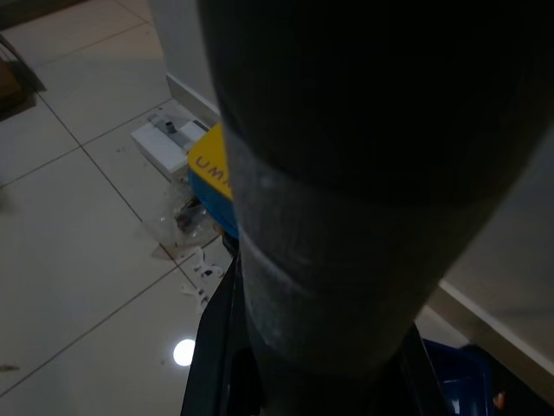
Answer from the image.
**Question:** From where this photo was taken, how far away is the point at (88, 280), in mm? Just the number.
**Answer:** 806

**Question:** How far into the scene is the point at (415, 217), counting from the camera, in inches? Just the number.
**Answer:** 2

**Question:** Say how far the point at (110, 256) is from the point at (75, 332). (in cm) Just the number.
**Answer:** 18

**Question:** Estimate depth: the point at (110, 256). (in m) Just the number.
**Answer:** 0.84

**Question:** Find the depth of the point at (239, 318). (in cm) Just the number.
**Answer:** 7

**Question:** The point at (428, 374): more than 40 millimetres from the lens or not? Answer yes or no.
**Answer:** yes

